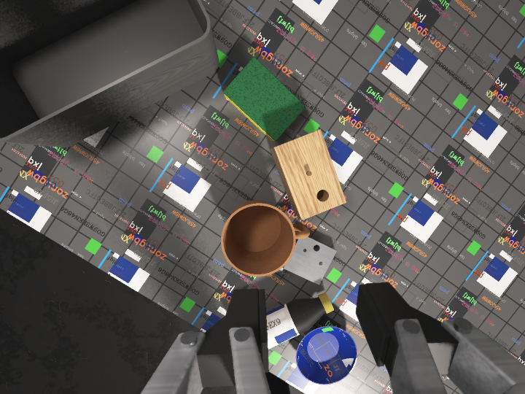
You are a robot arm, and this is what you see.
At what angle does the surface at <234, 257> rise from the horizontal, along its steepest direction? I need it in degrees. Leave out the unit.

86

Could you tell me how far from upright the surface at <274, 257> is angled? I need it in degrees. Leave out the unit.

4

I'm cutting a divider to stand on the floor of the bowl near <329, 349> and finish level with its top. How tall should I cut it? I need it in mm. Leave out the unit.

22

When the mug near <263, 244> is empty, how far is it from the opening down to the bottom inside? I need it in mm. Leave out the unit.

83

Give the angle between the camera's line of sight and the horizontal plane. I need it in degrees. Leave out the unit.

83

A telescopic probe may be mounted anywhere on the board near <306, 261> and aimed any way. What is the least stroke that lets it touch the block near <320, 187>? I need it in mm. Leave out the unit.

31

